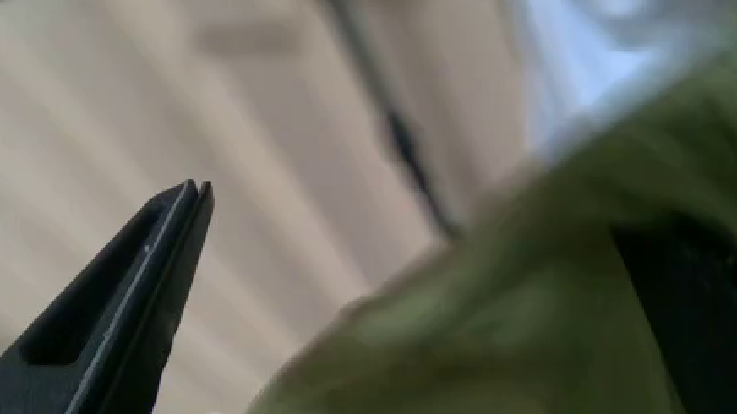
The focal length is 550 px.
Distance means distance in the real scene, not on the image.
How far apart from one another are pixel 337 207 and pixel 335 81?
234mm

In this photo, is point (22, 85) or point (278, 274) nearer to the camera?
point (22, 85)

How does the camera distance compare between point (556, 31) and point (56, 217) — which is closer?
point (556, 31)

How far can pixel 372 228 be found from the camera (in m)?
1.052

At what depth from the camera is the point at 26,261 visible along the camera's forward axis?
117.6 centimetres

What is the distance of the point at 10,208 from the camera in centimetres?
106.9

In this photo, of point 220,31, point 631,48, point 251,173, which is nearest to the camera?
point 631,48

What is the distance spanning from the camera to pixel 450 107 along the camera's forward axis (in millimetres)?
888

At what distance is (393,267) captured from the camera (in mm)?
1120

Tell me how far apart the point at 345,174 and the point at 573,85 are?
43.0 centimetres

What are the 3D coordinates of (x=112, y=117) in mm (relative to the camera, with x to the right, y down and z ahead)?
(-415, -147, 906)

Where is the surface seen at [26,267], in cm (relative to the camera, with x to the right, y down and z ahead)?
(-73.6, 13.1, 119.0)

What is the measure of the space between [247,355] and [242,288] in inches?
10.99

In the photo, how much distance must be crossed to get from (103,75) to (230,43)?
8.82 inches

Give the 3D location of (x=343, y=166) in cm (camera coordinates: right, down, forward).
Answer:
(-3.9, -7.1, 95.9)

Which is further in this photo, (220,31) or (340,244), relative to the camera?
(340,244)

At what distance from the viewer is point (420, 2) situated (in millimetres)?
783

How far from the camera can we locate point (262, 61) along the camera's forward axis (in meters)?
0.818

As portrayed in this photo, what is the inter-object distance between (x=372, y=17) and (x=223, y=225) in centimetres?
49.3

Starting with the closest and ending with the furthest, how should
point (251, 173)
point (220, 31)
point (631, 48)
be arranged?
point (631, 48), point (220, 31), point (251, 173)

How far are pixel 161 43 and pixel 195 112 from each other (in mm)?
127

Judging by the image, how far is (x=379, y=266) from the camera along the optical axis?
1101mm

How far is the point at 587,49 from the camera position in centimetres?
63.2
